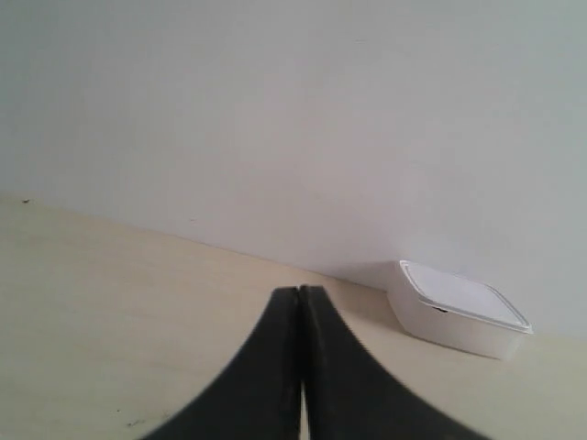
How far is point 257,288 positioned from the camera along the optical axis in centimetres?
62.6

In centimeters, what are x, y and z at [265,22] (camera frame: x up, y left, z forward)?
(22.0, 3.3, 56.3)

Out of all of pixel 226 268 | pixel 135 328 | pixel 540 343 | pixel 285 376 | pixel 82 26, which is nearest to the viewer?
pixel 285 376

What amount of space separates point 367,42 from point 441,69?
4.19 inches

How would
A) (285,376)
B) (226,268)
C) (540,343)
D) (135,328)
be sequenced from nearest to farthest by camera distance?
(285,376) → (135,328) → (226,268) → (540,343)

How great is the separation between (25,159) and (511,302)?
0.736m

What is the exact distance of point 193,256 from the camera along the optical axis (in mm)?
654

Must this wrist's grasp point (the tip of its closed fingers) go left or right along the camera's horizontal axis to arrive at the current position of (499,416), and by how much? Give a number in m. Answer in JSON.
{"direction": "right", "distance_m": 0.241}

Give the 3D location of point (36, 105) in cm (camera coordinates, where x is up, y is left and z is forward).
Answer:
(12.3, 33.5, 59.9)

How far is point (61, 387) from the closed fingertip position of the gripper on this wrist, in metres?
0.340

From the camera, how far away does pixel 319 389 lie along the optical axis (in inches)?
2.84

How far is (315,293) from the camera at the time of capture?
0.111m

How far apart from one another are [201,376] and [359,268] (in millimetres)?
343

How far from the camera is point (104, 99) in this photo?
59.8 centimetres

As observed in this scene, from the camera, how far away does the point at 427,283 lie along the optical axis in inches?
26.24

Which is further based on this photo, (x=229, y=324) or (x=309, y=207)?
(x=309, y=207)

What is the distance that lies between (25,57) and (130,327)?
0.369 m

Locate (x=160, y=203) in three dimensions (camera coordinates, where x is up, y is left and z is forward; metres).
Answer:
(-0.006, 0.192, 0.659)

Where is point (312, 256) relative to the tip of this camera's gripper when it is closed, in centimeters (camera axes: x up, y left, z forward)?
(-5.6, -3.0, 58.2)

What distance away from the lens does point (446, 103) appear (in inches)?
24.33

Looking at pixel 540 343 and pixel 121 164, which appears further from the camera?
pixel 540 343

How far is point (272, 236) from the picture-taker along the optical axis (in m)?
0.685

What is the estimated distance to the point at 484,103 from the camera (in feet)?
2.034

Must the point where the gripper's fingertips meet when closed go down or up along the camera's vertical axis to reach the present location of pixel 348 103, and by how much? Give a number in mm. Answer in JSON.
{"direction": "up", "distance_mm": 163}

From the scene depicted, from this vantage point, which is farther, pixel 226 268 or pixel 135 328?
pixel 226 268

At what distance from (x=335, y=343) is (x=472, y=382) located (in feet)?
1.913

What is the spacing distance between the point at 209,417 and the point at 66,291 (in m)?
0.492
